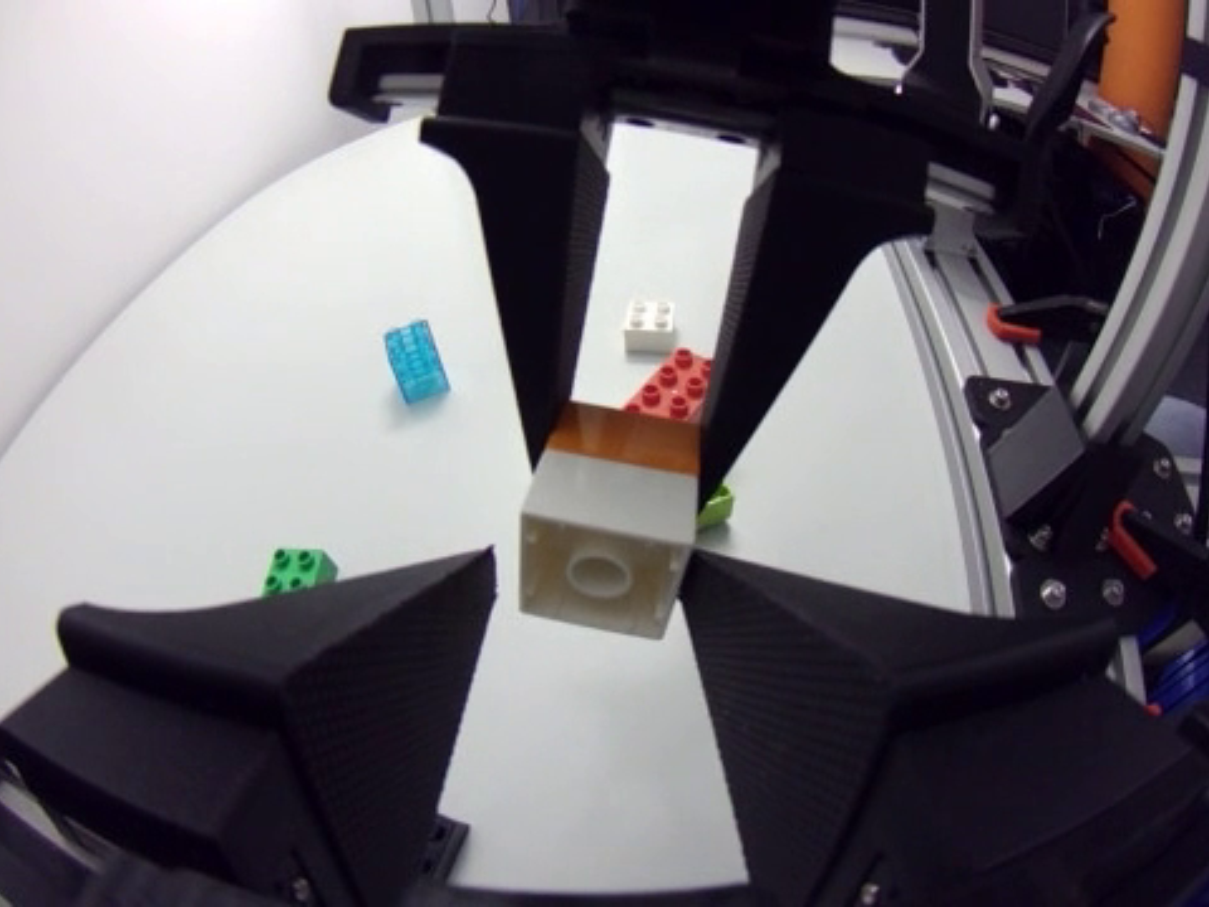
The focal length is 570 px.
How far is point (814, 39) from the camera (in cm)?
8.2
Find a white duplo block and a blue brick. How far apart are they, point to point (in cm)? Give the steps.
White duplo block: at (651, 316), depth ≈ 37.5 cm
Blue brick: at (411, 343), depth ≈ 35.0 cm
Offset in the image plane ≈ 15.5 cm
Depth offset = 37.5 − 35.0 = 2.5 cm
Total distance = √(offset in the image plane² + depth offset²) = √(15.5² + 2.5²) = 15.7 cm
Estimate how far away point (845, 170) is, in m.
0.089
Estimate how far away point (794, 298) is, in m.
0.097
